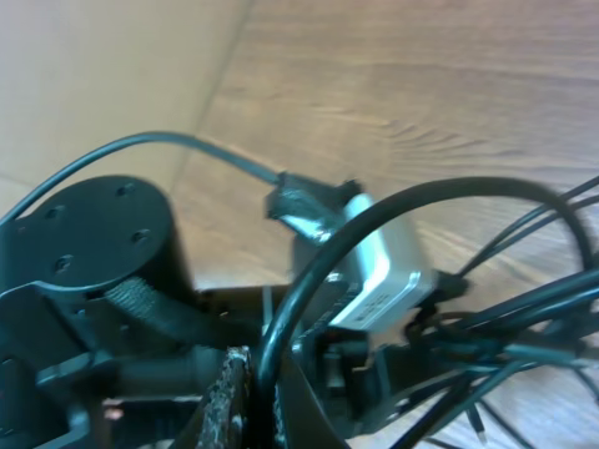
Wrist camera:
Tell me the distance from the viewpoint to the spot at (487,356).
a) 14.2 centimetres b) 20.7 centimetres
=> b
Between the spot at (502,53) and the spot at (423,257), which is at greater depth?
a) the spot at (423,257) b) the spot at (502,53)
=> b
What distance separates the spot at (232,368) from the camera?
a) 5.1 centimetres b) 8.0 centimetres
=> b
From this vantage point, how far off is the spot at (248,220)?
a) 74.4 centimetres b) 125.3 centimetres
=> a
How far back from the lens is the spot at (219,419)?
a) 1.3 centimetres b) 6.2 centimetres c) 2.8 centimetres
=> b
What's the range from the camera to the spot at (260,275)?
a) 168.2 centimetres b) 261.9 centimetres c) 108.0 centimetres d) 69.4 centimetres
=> d
